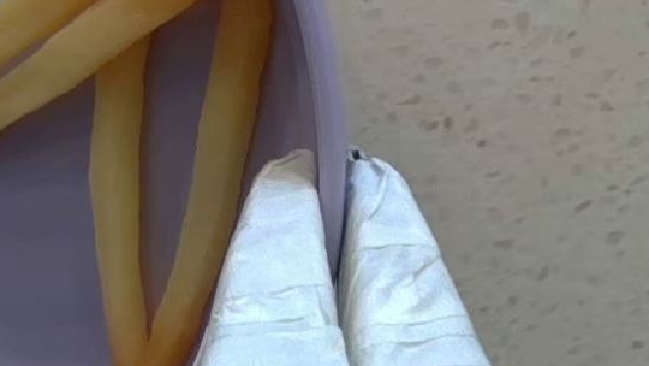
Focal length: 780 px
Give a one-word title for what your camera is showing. Gripping
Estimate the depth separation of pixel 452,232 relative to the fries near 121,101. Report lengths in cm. 4.3 cm.
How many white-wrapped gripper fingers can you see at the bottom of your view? I can see two white-wrapped fingers.
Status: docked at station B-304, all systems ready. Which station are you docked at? I'm docked at station B-304.
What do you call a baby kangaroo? A joey
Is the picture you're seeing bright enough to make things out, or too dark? Bright enough
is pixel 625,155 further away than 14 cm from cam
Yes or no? Yes.
